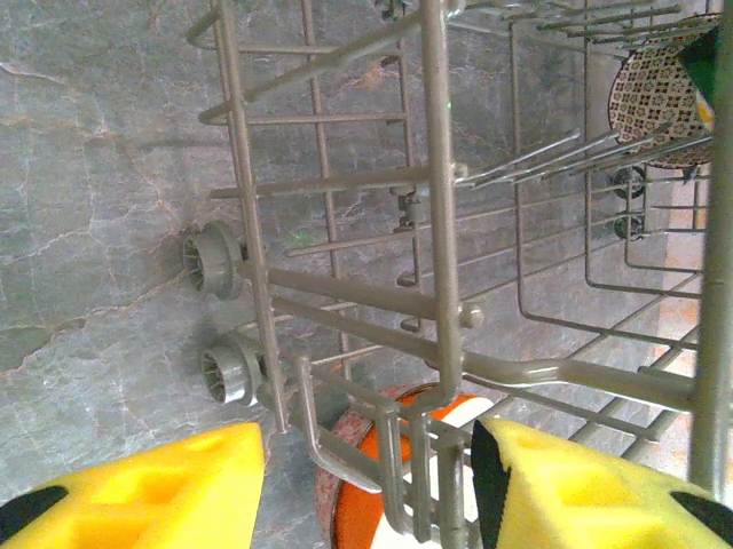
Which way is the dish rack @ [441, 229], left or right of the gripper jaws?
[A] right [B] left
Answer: A
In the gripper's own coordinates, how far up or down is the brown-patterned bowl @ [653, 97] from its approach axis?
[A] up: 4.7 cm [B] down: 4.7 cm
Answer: A
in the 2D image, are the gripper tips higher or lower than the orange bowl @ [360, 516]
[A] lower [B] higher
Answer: B
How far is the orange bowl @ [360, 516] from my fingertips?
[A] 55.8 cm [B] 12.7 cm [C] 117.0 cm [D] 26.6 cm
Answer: B
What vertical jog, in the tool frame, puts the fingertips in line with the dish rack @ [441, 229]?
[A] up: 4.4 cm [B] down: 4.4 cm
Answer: A
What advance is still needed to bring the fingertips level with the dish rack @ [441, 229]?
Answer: 0.8 cm
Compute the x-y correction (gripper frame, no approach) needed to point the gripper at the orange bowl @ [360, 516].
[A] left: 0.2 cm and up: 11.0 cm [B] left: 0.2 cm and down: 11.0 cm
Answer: B
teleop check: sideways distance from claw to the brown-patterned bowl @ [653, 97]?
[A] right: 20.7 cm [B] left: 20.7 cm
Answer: A
